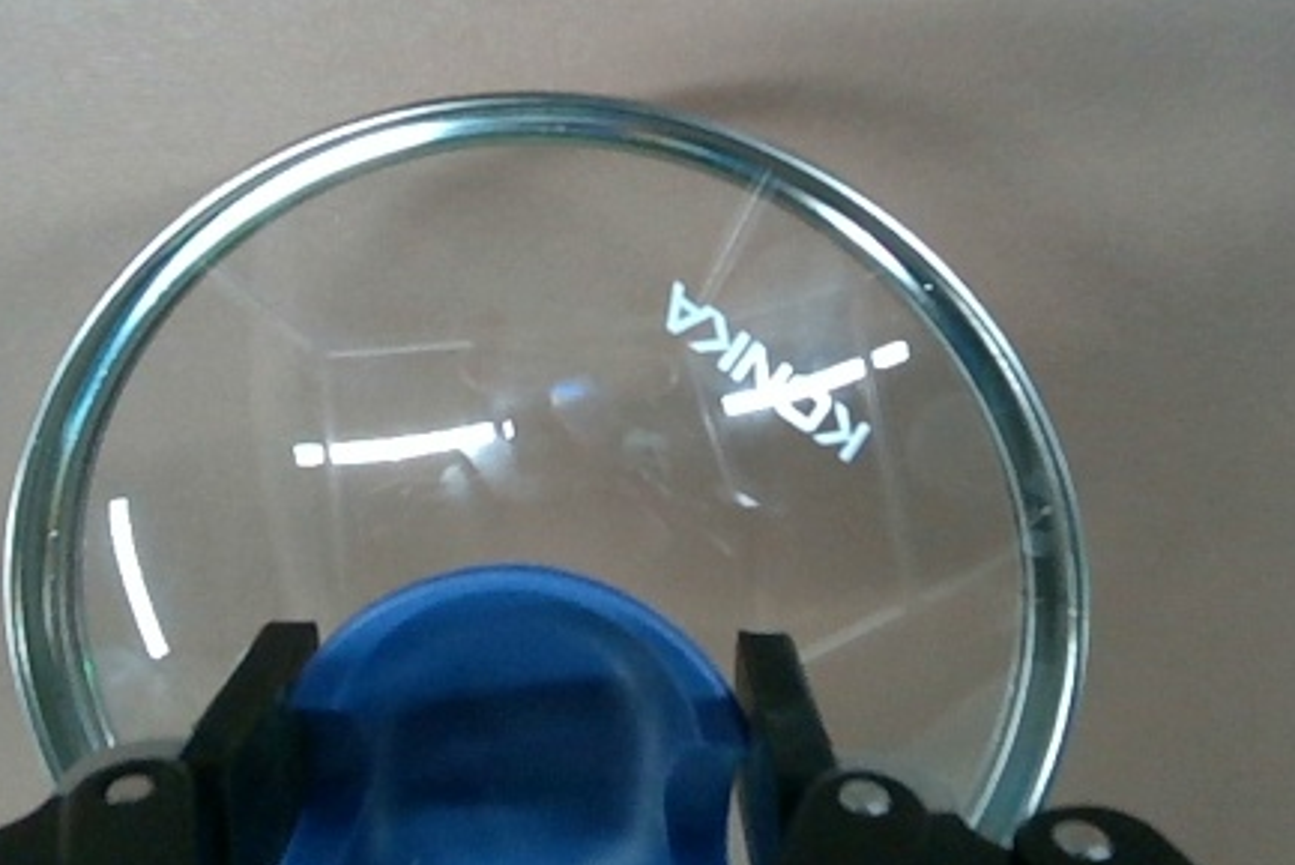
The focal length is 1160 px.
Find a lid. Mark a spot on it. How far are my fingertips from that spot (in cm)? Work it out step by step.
Where the fingertips would meet: at (525, 729), depth ~ 16.4 cm
Lid: at (605, 339), depth ~ 24.9 cm
Forward = object depth - fingertip depth = 24.9 - 16.4 = 8.5 cm
Right of the fingertips ~ 1.2 cm
Down from the fingertips ~ -5.2 cm
Distance = sqrt(forward**2 + right**2 + down**2) = sqrt(8.5**2 + 1.2**2 + (-5.2)**2) = 10.0 cm
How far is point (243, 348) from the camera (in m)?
0.256
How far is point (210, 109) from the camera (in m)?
0.254
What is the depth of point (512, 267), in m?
0.247
